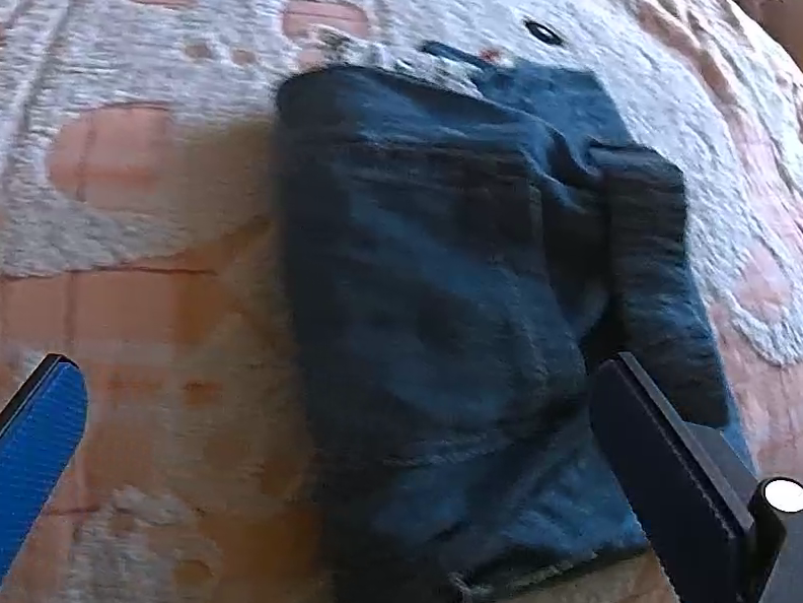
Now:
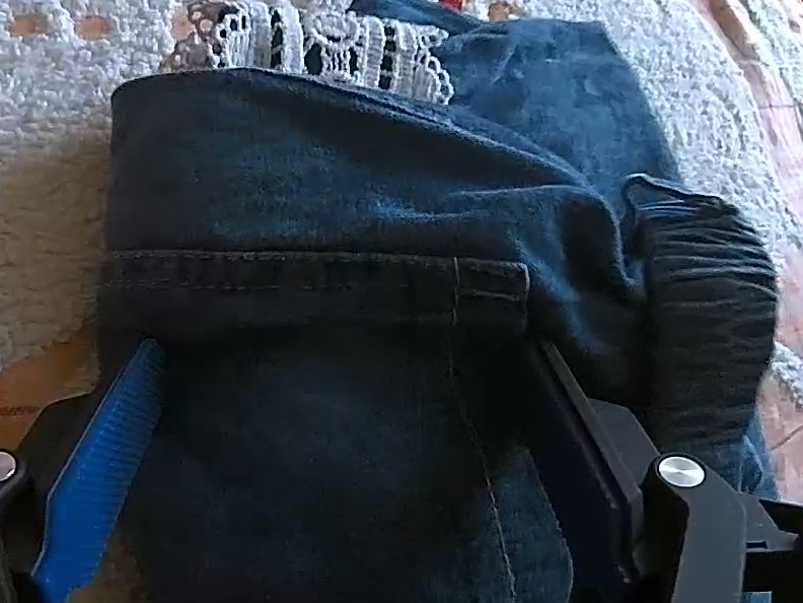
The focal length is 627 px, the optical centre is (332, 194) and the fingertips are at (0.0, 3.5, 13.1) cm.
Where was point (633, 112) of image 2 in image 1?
[611, 129]
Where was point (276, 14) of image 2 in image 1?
[373, 46]
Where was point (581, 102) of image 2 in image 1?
[572, 119]
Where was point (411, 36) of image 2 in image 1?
[457, 68]
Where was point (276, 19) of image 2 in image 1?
[373, 49]
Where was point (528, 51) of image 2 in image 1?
[533, 85]
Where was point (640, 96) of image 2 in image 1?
[618, 121]
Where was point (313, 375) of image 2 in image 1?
[412, 227]
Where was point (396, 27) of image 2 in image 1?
[448, 63]
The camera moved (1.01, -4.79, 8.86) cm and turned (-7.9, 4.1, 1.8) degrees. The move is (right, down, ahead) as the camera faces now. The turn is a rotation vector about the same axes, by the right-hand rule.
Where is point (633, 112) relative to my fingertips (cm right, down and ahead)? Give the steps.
In image 1: (611, 129)
Lens distortion: large, but it mostly cancels out here
Without the rotation = (611, 129) rotated by (7.9, -4.1, -1.8) degrees = (561, 35)
Disparity in y = 35 - 112 = -77 px
Pixels from centre = 35 - 194 = -159 px
Depth = (focal length * move down - pixels from centre * move ahead) / disparity = (627 * (-4.79) - (-159) * 8.86) / (-77) = (-3003.33 - (-1408.74)) / (-77) = -1594.59 / (-77) = 20.7 cm
Right of the camera ≈ 10.9 cm
Down from the camera ≈ -3.0 cm
From the fingertips = (right, down, depth) - fingertips = (10.9, -3.0, 20.7) - (0.0, 3.5, 13.1) = (10.9, -6.5, 7.6) cm
Between the fingers? no
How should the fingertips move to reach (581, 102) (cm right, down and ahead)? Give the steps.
In image 1: (572, 119)
Lens distortion: large, but it mostly cancels out here
Without the rotation = (572, 119) rotated by (7.9, -4.1, -1.8) degrees = (524, 25)
Disparity in y = 25 - 102 = -77 px
Pixels from centre = 25 - 194 = -169 px
Depth = (focal length * move down - pixels from centre * move ahead) / disparity = (627 * (-4.79) - (-169) * 8.86) / (-77) = (-3003.33 - (-1497.34)) / (-77) = -1505.99 / (-77) = 19.6 cm
Right of the camera ≈ 8.3 cm
Down from the camera ≈ -3.1 cm
From the fingertips = (right, down, depth) - fingertips = (8.3, -3.1, 19.6) - (0.0, 3.5, 13.1) = (8.3, -6.6, 6.5) cm
Between the fingers? no
